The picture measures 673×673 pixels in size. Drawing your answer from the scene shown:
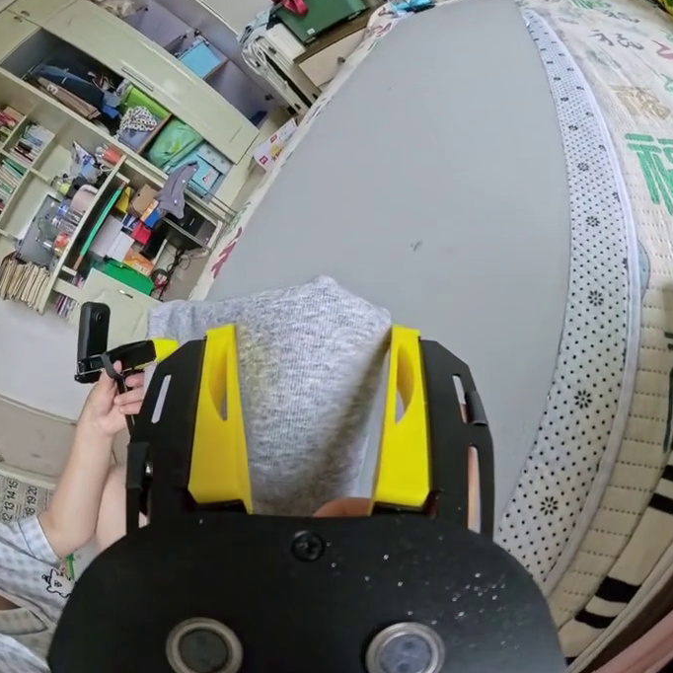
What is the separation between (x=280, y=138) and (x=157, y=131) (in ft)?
3.42

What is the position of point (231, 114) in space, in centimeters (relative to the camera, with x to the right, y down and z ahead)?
(-89.8, -199.1, 191.2)

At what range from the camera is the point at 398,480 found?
6.4 cm

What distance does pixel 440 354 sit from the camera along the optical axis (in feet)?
0.33

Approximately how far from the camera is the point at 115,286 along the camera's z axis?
1673 mm

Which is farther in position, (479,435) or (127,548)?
(479,435)

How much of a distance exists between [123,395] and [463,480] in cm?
37.4

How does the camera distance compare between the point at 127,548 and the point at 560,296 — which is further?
the point at 560,296

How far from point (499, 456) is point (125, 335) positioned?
8.002 ft

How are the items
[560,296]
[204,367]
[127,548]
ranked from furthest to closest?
[560,296]
[204,367]
[127,548]

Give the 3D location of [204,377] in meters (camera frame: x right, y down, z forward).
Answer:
(-0.043, 0.014, 0.085)

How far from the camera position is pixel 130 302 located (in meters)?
1.79

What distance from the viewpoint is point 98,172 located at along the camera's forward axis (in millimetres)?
1449

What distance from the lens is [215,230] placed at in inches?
81.04

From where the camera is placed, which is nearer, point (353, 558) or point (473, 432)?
point (353, 558)

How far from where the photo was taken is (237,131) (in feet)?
6.59

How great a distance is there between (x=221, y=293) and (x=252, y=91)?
2869 mm

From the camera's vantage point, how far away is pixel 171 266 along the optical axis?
235.7 centimetres

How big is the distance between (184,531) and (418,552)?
0.156 feet

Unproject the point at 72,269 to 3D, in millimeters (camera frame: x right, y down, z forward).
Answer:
(-1894, -486, 1405)

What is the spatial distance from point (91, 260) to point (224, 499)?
257.0 centimetres

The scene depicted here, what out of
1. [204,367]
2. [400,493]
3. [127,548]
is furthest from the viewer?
[204,367]

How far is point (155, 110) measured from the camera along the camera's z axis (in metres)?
1.47
